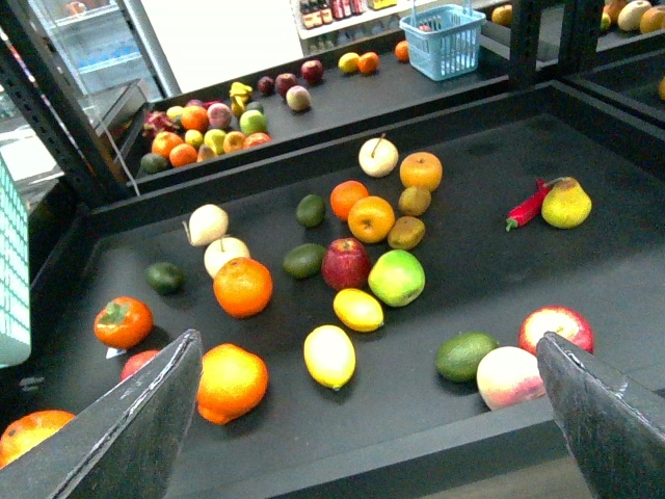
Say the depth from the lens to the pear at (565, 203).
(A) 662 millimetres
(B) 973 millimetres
A
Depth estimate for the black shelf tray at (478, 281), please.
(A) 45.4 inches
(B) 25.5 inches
B
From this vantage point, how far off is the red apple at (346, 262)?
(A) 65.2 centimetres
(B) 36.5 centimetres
A
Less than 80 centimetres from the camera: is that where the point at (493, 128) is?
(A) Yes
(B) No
B
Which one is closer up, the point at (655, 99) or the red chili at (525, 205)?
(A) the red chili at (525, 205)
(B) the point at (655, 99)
A
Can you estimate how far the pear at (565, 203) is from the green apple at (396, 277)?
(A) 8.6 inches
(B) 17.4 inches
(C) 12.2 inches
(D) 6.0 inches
C
